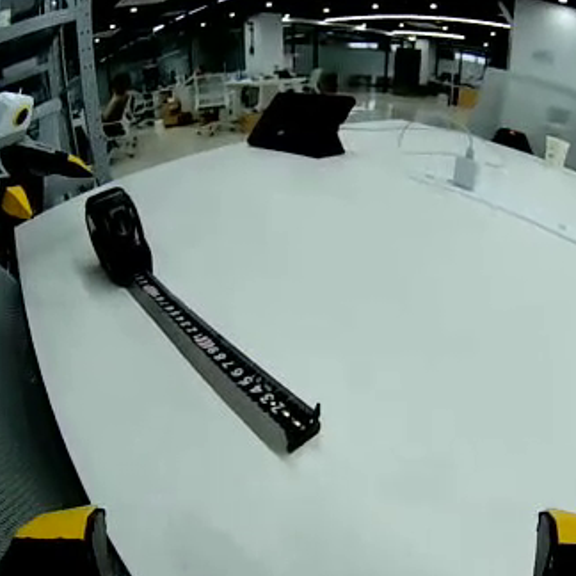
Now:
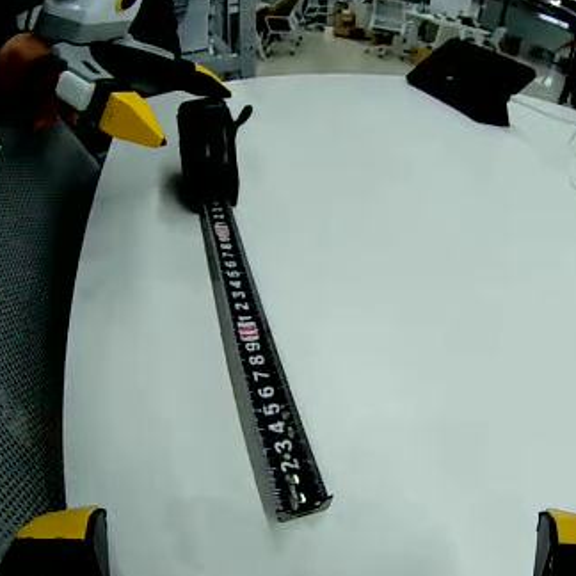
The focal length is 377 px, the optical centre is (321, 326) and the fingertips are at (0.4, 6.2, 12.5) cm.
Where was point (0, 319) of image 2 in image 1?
out of view
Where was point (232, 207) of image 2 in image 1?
[151, 273]
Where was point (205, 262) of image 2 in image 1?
[145, 319]
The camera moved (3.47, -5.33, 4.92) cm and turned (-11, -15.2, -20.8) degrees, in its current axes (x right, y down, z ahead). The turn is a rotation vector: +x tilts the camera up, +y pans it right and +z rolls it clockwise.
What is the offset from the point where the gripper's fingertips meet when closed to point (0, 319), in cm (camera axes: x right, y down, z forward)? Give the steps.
Same point in image 1: out of view, so can't triangulate
Estimated depth: about 17.2 cm
Right of the camera: about -19.9 cm
Down from the camera: about -0.5 cm
From the fingertips = (right, down, depth) - fingertips = (-19.9, -0.5, 17.2) - (0.4, 6.2, 12.5) = (-20.3, -6.7, 4.7) cm
Between the fingers? no
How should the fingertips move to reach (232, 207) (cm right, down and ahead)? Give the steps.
Same point in image 1: (151, 273)
Lens distortion: too large to triangulate
Estimated depth: about 28.6 cm
Right of the camera: about -7.1 cm
Down from the camera: about -9.6 cm
From the fingertips = (right, down, depth) - fingertips = (-7.1, -9.6, 28.6) - (0.4, 6.2, 12.5) = (-7.5, -15.8, 16.1) cm
Between the fingers? no
